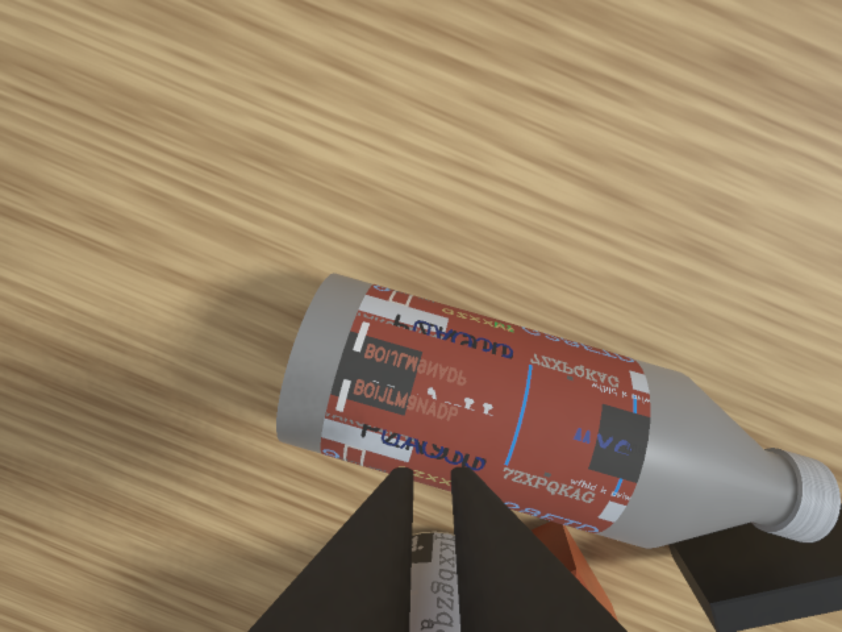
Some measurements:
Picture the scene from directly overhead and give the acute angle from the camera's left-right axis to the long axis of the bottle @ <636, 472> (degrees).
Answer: approx. 15 degrees
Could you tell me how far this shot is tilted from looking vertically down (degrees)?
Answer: approx. 14 degrees
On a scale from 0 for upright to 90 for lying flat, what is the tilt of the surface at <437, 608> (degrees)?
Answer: approx. 0 degrees
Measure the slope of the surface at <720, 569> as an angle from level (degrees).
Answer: approx. 90 degrees
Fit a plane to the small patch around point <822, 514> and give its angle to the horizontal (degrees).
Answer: approx. 10 degrees
